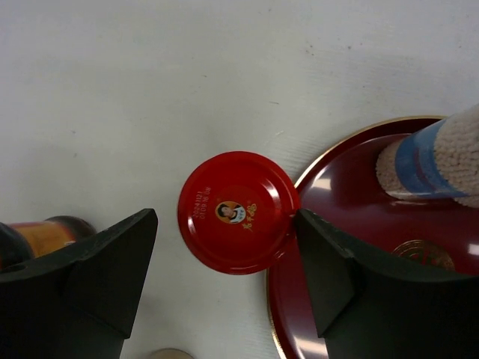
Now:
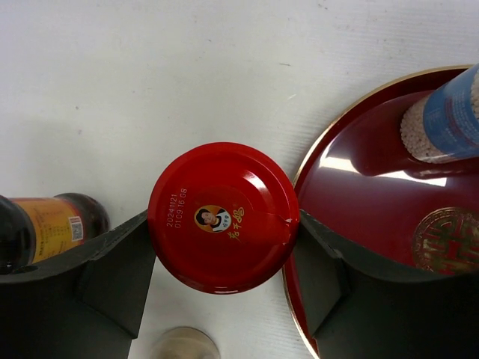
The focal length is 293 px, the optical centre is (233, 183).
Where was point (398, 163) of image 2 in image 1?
[374, 197]
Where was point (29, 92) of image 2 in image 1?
[26, 114]
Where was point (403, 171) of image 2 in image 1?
[378, 205]
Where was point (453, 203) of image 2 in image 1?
[420, 236]
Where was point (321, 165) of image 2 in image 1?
[307, 196]
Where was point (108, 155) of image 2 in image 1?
[102, 179]
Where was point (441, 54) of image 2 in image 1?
[411, 103]
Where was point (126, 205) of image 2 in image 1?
hidden
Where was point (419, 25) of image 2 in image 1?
[393, 76]
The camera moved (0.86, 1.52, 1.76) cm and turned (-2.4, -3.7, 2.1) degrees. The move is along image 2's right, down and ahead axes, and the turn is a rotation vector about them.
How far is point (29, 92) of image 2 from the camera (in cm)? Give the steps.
In image 1: (26, 114)
Lens distortion: small
Without the rotation = (26, 114) rotated by (2.4, 3.7, -2.1) degrees = (49, 111)
Shift in x = 49 − 29 = 20 px
Pixels from centre = 49 − 233 = -184 px
Depth = (focal length × move right − pixels from centre × move ahead) / shift = (293 × 0.86 − (-184) × 1.76) / 20 = (251.98 − (-323.84)) / 20 = 575.82 / 20 = 28.8 cm
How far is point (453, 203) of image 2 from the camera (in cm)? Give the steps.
In image 1: (420, 236)
Lens distortion: small
Without the rotation = (420, 236) rotated by (2.4, 3.7, -2.1) degrees = (448, 218)
Shift in y = 218 − 203 = 15 px
Pixels from centre = 218 − 183 = 35 px
Depth = (focal length × move down − pixels from centre × move ahead) / shift = (293 × 1.52 − 35 × 1.76) / 15 = (445.36 − 61.6) / 15 = 383.76 / 15 = 25.6 cm
